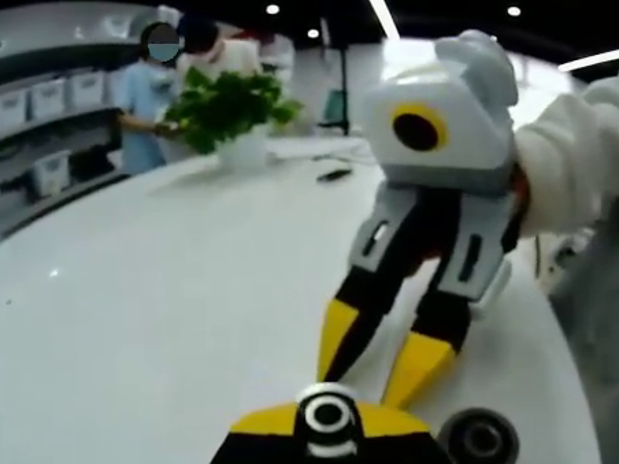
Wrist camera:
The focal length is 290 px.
- range to the spot at 455,92: 106 mm
- range to the spot at 392,89: 123 mm
- range to the wheel near 329,415: 110 mm
